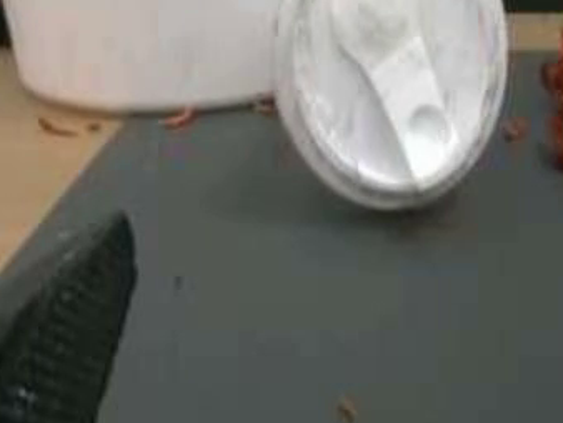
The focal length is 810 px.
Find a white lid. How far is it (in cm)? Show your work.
Pixel: (390, 27)
Edges: (275, 49), (507, 49)
Size in the image = 507 - 275 = 232 px
Real size ~ 8.3 cm
Distance from the camera = focal length * real size / size in the image = 810 * 8.3 / 232 = 29.0 cm
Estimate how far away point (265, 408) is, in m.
0.202
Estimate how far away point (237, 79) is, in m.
0.412
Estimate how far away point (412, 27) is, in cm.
28.5
